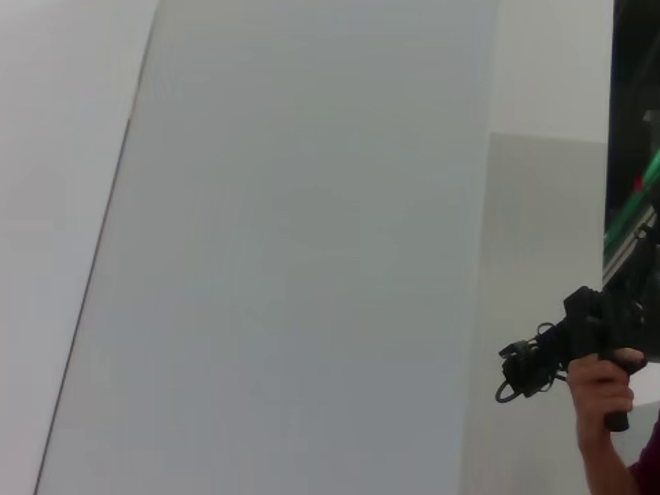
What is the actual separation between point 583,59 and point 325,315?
5.295 ft

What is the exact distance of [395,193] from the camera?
2.867 ft

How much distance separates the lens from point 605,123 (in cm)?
211.0

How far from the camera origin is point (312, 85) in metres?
0.915

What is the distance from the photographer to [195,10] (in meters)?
0.944

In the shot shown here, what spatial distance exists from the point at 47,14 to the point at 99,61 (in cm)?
10.9

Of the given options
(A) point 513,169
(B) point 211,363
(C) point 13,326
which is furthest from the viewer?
(A) point 513,169

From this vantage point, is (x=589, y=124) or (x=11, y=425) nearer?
(x=11, y=425)

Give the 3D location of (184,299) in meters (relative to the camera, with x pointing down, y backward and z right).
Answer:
(0.051, -0.827, -0.142)

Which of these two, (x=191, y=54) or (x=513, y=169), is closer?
(x=191, y=54)

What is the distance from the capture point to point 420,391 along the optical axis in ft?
2.637

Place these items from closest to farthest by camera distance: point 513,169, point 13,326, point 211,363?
1. point 13,326
2. point 211,363
3. point 513,169

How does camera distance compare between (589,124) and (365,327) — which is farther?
(589,124)

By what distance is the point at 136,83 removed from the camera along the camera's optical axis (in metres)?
0.901

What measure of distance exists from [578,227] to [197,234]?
4.517ft

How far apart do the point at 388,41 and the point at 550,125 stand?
4.208 ft

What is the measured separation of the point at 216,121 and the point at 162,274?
0.177m

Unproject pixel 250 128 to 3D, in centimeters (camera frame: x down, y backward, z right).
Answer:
(-12.7, -89.4, -8.4)

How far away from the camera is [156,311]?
2.696 ft

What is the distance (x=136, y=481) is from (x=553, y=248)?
143.9 centimetres

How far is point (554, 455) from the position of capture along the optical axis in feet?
5.978

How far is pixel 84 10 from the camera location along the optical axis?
2.515 feet

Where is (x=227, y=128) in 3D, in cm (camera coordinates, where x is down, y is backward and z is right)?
(-12.6, -89.3, -10.8)
